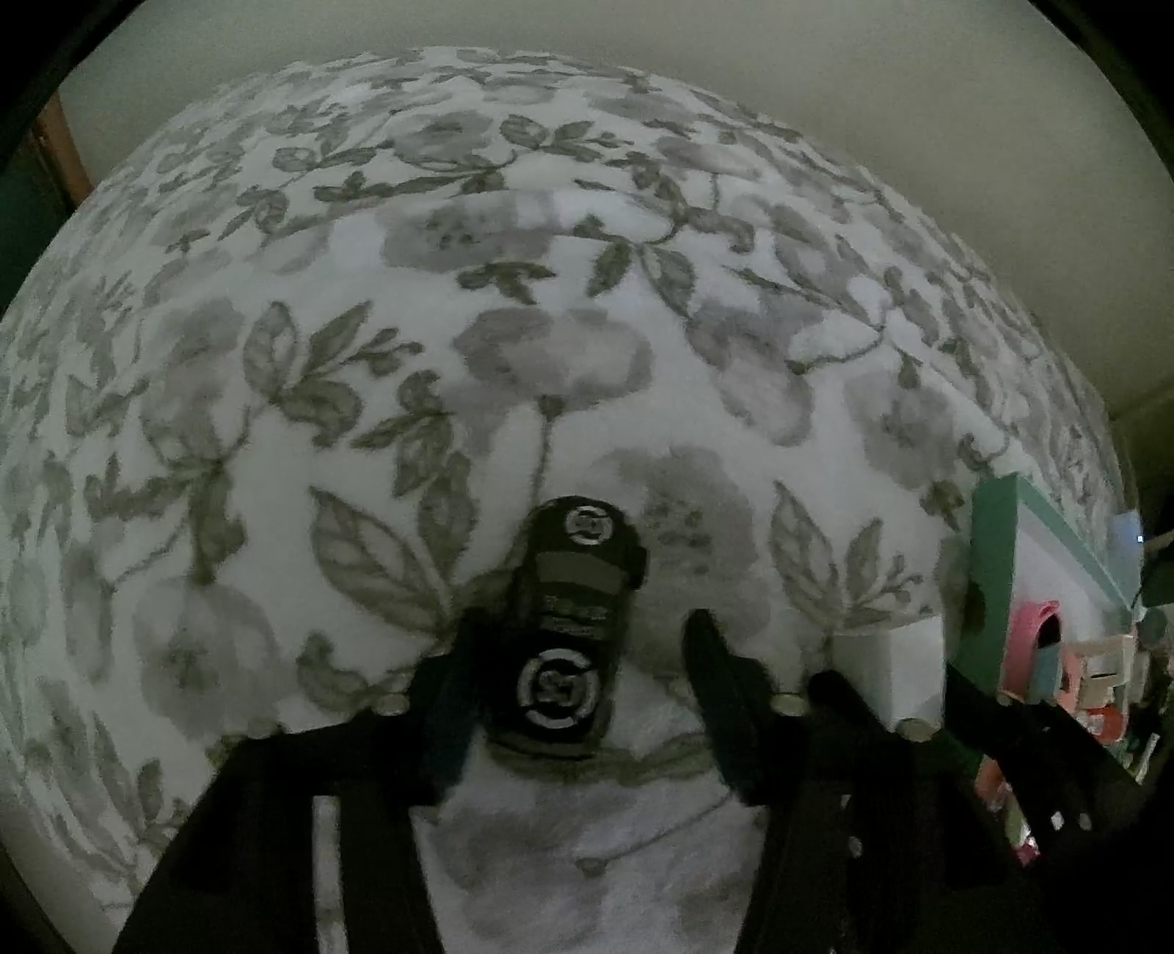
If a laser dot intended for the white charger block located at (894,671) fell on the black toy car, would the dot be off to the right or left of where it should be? left
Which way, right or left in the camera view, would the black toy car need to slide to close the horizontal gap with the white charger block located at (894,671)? right
